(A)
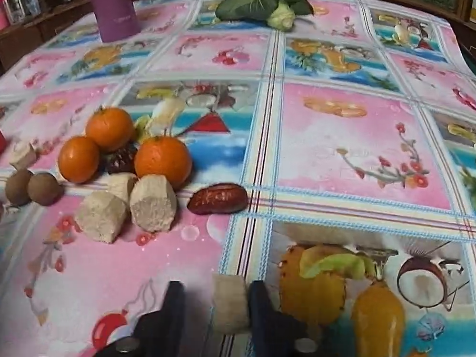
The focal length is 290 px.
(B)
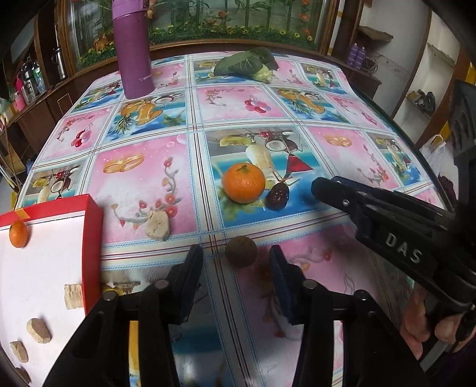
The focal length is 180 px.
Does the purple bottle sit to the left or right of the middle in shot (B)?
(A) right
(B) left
B
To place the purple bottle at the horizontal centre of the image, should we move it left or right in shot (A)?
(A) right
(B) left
A
